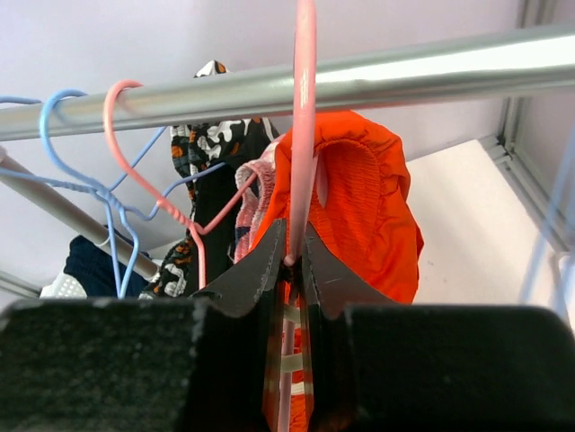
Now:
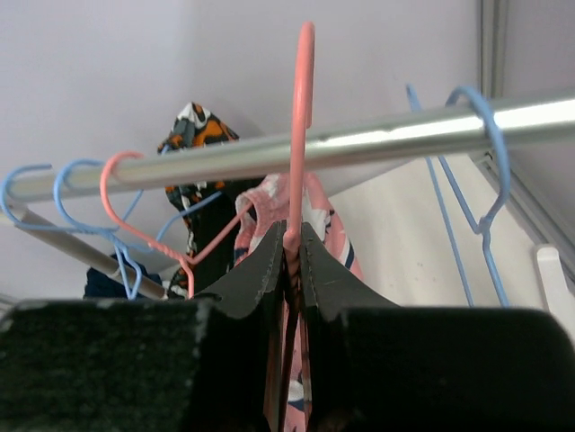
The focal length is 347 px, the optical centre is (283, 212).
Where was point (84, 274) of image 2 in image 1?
[68, 244]
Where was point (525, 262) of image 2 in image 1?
[543, 268]
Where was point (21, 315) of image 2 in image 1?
on the gripper
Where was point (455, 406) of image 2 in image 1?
on the gripper
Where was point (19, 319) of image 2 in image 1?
on the gripper
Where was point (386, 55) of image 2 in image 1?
[420, 34]
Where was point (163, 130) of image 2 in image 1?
hidden
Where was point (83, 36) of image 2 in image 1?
out of view
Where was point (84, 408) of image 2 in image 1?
on the gripper
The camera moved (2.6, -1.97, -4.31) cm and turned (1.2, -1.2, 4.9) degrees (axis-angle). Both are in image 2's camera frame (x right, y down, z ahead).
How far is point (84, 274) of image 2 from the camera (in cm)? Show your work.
In image 1: (68, 244)
Lens distortion: small
Without the rotation = (68, 244) rotated by (-1.2, 1.2, -4.9) degrees = (81, 269)
Parallax in y = 269 - 274 = -5 px, too small to triangulate
Estimated depth ~ 78.5 cm
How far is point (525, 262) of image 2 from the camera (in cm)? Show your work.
In image 1: (543, 268)
Lens distortion: too large to triangulate
Estimated depth ~ 57.0 cm
